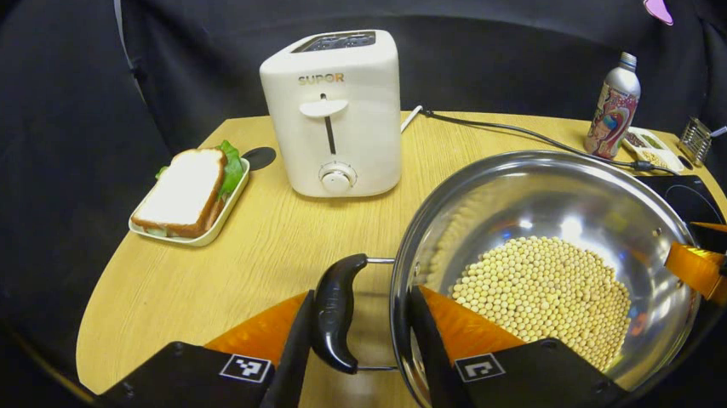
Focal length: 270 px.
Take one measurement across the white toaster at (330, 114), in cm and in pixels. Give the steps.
Real span ≈ 11.2 cm
Edge pixels: (271, 119), (400, 110)
Span in pixels = √((400 - 271)² + (119 - 110)²) = 129 px
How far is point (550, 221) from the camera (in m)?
0.203
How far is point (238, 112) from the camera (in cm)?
53.4
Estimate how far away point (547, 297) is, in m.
0.159
